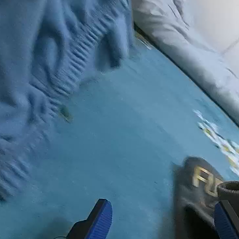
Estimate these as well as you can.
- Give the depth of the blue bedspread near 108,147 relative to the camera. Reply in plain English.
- The camera is separated from the blue bedspread near 108,147 by 18.6 centimetres.
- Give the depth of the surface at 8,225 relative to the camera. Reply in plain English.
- The camera is separated from the surface at 8,225 by 8.6 centimetres.
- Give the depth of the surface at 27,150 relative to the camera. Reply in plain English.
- The camera is separated from the surface at 27,150 by 12.3 centimetres.
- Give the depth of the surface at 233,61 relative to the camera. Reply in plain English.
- The camera is separated from the surface at 233,61 by 148.5 centimetres.
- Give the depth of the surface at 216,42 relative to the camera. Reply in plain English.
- The camera is separated from the surface at 216,42 by 146.9 centimetres.
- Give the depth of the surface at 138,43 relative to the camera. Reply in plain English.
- The camera is separated from the surface at 138,43 by 44.1 centimetres.
